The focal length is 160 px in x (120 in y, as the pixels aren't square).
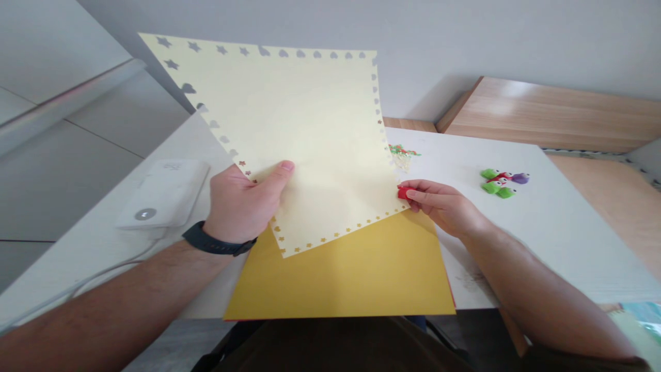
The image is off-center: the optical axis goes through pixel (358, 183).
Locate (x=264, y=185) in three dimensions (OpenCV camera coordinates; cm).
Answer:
(-10.7, 0.3, 18.3)

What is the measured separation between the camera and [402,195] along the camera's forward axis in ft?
0.911

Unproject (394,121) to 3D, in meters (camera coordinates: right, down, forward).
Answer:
(0.221, -0.498, 0.973)

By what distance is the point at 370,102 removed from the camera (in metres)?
0.229

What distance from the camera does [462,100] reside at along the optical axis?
76.9 centimetres

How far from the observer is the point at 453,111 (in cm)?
82.0

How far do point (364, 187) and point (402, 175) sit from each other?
5.84 inches

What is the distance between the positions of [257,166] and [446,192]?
0.262 m

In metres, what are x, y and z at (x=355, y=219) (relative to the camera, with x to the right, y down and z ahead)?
(-0.004, 0.070, 0.237)

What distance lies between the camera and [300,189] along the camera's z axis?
0.713 ft

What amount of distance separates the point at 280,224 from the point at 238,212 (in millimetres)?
56

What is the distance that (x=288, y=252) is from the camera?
200 millimetres

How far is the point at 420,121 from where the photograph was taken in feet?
3.180

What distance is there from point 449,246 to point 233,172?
356 mm

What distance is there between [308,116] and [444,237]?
33.9cm

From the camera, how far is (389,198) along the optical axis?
0.881 feet

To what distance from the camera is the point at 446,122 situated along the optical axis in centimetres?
87.4

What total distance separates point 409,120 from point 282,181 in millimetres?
1009
